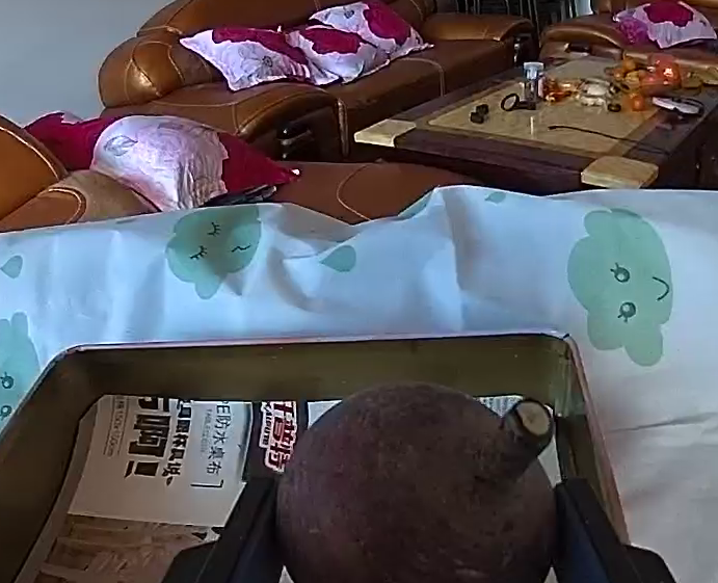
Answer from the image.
<question>How far off is the dark purple mangosteen at pixel 413,532 from whoever took this picture? Roughly is fine.</question>
<answer>0.09 m</answer>
<question>Which is further off, the point at 578,110 or the tin box at pixel 302,354?</question>
<answer>the point at 578,110</answer>
<question>What's the as-the-crow-flies distance from the tin box at pixel 302,354 to the dark purple mangosteen at pixel 413,532? Roughly is fine.</question>
<answer>0.15 m</answer>
<question>Taking depth into account, what's the distance between the point at 604,134 and the point at 578,110? Roughly is fine.</question>
<answer>0.21 m</answer>
<question>From where this photo was taken, how far away is the point at 422,540? Roughly is fine.</question>
<answer>0.09 m</answer>
<question>If I'm looking through this camera, how far away is the point at 286,77? Roughly is fine.</question>
<answer>2.30 m</answer>
